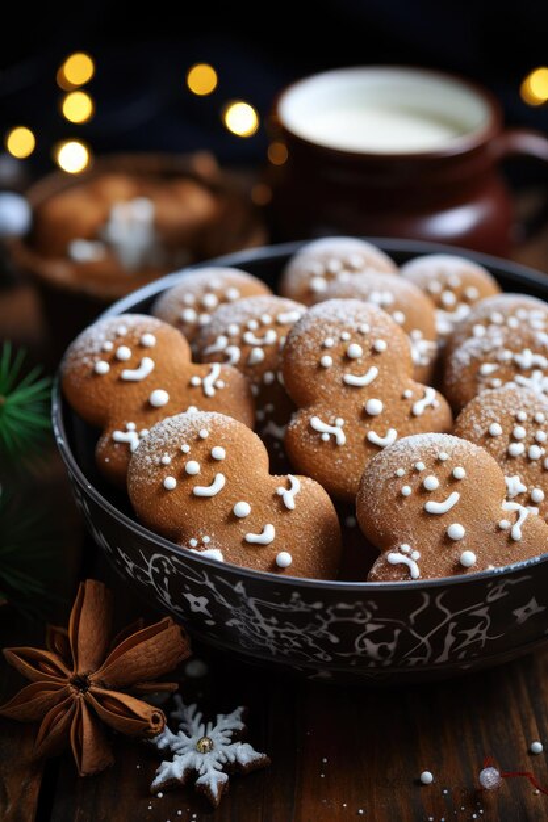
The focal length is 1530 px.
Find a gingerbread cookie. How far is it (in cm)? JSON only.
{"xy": [230, 498], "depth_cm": 51.7}
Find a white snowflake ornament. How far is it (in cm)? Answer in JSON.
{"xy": [204, 751], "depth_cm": 51.3}
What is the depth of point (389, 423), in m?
0.541
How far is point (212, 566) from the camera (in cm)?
48.7
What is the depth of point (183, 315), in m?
0.608
